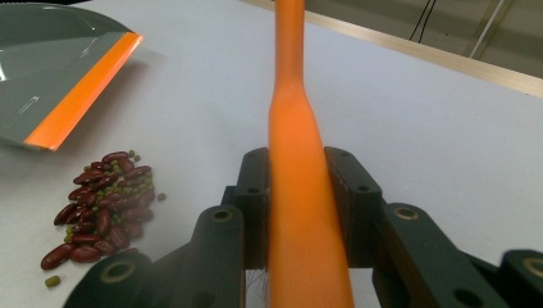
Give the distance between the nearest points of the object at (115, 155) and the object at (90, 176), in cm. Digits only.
1
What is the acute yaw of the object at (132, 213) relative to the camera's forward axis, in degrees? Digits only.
84
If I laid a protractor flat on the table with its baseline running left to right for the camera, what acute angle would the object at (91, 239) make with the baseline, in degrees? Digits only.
4
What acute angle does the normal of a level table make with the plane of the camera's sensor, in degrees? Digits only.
44
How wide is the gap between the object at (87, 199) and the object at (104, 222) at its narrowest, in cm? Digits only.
1
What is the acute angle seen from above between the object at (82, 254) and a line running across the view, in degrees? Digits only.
3
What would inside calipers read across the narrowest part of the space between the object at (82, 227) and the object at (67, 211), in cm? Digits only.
1
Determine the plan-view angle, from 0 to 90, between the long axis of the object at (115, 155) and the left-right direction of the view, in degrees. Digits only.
37
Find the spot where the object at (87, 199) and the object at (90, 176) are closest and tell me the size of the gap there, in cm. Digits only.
1
